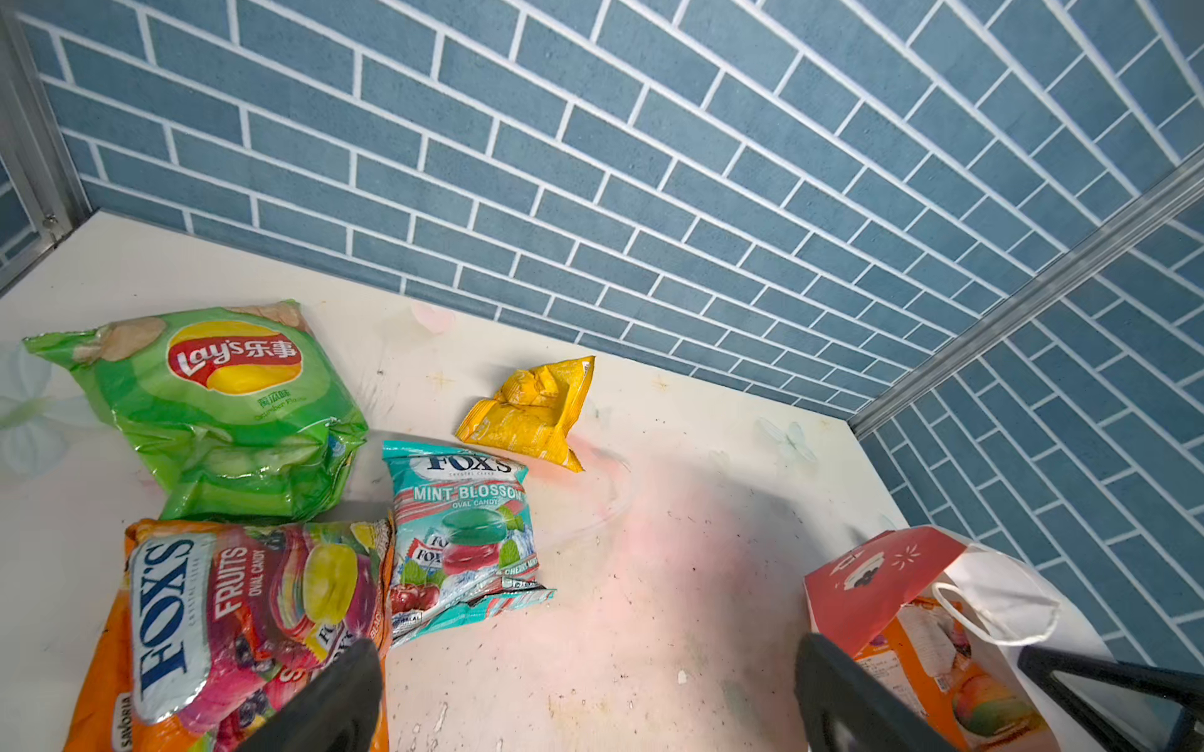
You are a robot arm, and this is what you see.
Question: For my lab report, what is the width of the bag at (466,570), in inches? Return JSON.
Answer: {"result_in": 4.1}

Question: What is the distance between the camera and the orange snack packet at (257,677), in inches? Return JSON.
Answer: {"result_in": 7.6}

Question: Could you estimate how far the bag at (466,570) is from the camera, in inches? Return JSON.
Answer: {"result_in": 12.1}

